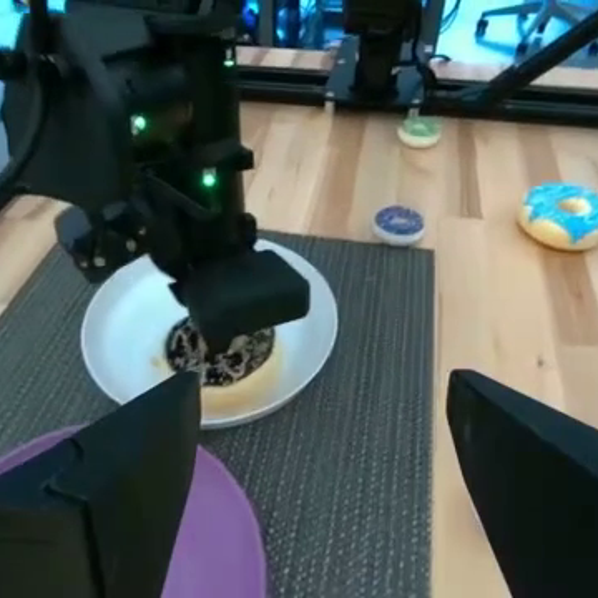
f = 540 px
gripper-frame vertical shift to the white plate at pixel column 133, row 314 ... down 103 millimeters
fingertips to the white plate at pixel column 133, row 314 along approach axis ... 314 millimeters
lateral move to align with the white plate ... left 130 millimeters
